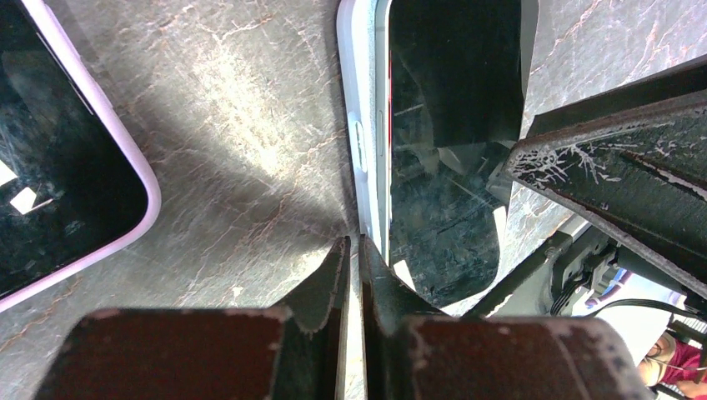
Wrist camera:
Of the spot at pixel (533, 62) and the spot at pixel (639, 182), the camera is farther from the spot at pixel (533, 62).
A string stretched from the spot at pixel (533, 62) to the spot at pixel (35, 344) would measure 23.1 centimetres.
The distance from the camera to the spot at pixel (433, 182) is 15.5 centimetres.
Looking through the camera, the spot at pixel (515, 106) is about 17.0 centimetres away.
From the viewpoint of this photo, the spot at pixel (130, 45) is 9.1 centimetres away.
